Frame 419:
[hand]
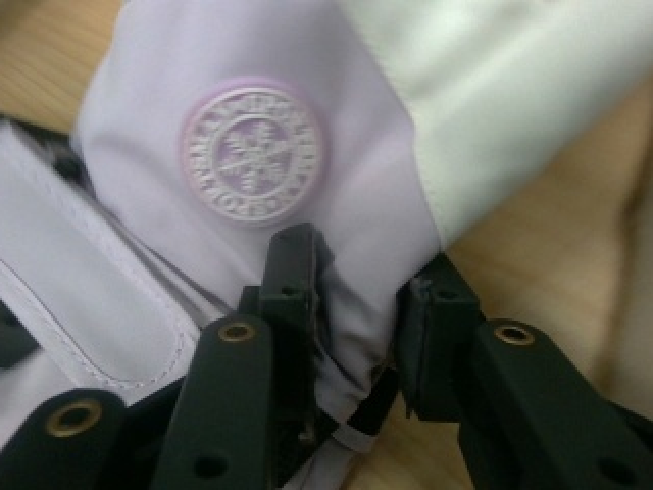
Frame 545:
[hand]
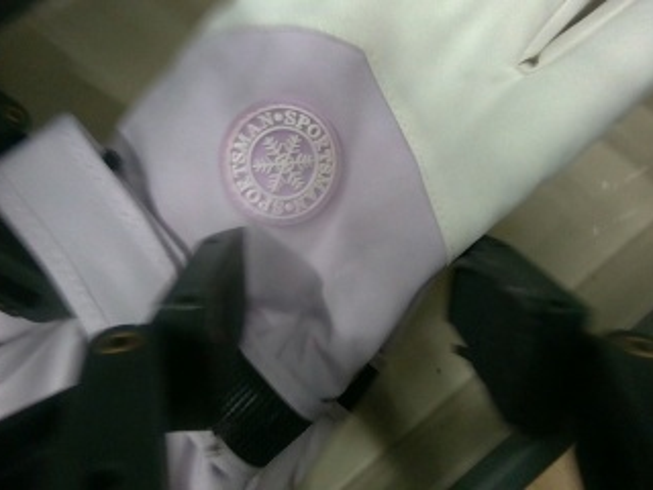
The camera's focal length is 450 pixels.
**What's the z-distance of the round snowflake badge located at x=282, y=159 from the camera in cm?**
9.3

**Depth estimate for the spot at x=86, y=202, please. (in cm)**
10.8

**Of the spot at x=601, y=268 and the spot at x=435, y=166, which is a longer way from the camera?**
spot at x=601, y=268

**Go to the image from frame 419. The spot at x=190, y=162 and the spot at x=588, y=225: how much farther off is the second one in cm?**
3.8

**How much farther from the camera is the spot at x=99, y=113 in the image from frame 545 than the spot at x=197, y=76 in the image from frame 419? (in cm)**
9.8

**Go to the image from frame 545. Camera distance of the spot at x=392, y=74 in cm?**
9.4

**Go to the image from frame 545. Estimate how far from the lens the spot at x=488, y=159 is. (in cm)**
9.3

